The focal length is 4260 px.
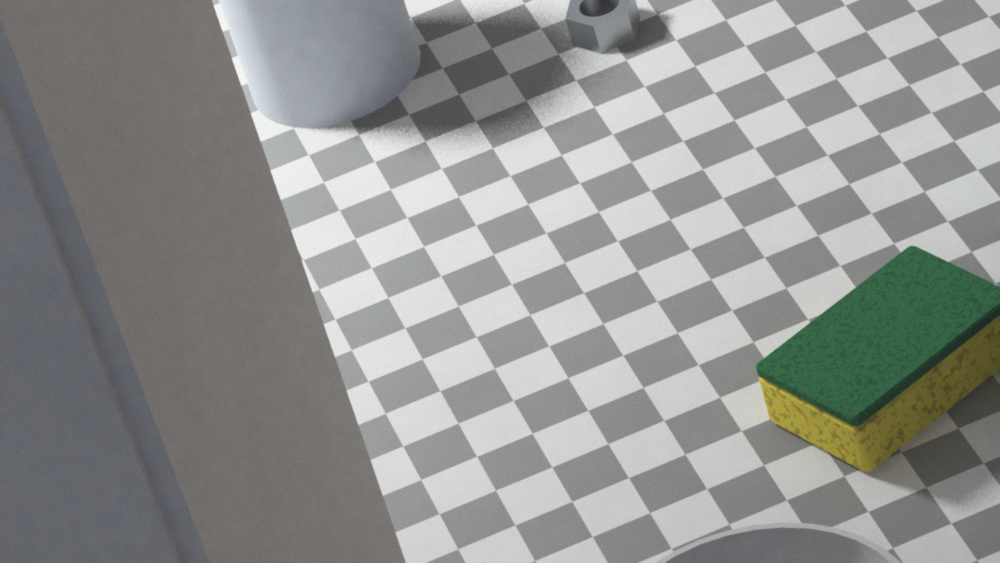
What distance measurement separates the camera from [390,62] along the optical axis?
211.7 cm

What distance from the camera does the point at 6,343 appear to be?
1259 mm

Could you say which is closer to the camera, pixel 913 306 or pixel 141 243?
pixel 141 243

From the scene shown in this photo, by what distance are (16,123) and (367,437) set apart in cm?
72.2

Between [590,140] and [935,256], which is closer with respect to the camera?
[935,256]

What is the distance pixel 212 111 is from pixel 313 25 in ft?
2.18

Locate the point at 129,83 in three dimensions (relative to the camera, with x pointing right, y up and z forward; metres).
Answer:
(-0.115, 0.061, 1.319)

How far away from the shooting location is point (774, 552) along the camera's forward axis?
5.758 ft

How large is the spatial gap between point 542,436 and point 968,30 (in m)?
0.32

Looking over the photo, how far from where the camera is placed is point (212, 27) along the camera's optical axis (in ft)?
4.74

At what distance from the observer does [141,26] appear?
1347mm

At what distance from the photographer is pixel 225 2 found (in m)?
2.10

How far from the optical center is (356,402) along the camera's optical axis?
1943mm

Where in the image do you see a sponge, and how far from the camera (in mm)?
[885, 359], 1824 mm

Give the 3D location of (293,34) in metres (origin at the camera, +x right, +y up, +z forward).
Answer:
(-0.101, 0.121, 2.087)

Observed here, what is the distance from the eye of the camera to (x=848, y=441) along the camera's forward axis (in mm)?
1814

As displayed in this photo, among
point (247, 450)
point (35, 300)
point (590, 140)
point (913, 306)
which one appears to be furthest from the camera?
point (590, 140)

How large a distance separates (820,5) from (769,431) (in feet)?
1.04
